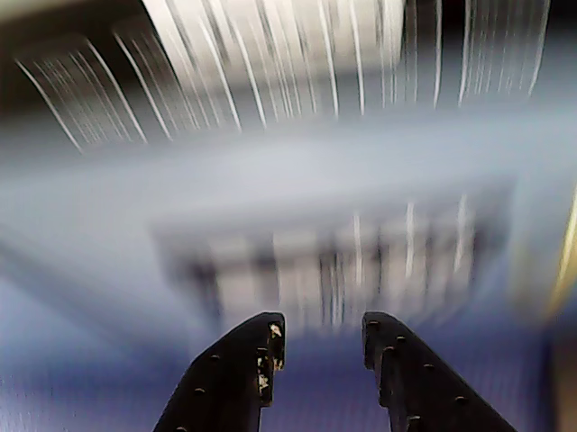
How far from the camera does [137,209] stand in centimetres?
29.2
